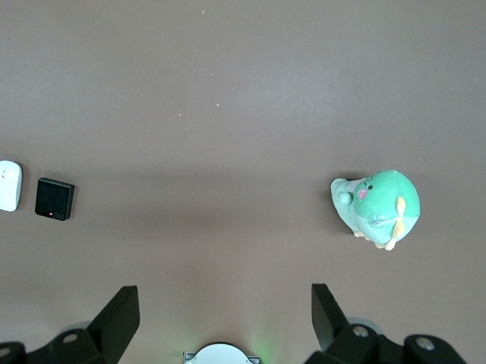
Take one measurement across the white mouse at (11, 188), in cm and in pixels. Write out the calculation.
Actual span ≈ 11.1 cm
Edges: (11, 161), (11, 211)
Apparent span = 211 − 161 = 50 px
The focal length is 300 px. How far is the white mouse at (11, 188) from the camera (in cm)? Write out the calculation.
Distance = focal length × actual span / apparent span = 300 × 11.1 / 50 = 66.6 cm
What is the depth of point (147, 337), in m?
0.717
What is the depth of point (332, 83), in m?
0.594
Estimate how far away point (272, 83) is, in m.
0.598
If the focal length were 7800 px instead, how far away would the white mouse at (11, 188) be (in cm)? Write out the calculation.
Distance = focal length × actual span / apparent span = 7800 × 11.1 / 50 = 1731.6 cm
